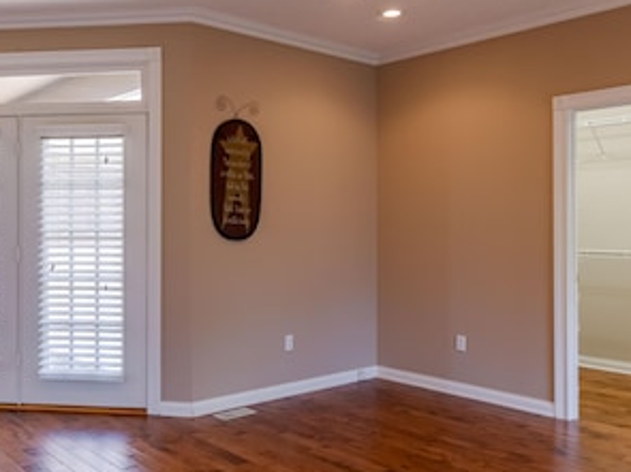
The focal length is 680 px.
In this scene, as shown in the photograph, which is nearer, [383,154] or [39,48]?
[39,48]

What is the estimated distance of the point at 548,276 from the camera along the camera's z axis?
4.64 metres

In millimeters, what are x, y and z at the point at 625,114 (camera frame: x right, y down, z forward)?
(2573, -1030, 5960)

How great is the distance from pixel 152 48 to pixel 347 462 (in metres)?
2.84

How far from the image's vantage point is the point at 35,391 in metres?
4.41

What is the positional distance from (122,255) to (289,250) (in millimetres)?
1255

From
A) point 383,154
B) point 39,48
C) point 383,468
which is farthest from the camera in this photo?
point 383,154

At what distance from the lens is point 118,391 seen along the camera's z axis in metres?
4.41

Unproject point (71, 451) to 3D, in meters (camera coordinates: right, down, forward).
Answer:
(-1.36, 1.20, 3.65)

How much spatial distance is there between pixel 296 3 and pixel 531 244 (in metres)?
2.24

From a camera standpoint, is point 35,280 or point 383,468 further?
point 35,280

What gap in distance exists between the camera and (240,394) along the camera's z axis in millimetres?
4678

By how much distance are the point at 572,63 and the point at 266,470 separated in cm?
316

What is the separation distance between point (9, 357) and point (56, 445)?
95cm

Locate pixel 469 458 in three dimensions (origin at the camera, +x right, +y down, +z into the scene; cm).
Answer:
(82, 120, 379)

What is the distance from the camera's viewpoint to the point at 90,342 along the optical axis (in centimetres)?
438

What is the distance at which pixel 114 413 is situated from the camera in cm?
439

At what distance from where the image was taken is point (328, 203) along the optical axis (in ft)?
17.3

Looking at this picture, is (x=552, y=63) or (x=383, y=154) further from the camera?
(x=383, y=154)

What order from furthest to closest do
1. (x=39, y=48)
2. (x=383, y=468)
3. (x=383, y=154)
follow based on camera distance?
(x=383, y=154) > (x=39, y=48) > (x=383, y=468)

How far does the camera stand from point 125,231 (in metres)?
4.38

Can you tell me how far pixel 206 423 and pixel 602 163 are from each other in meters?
4.39

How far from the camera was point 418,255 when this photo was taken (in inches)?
211
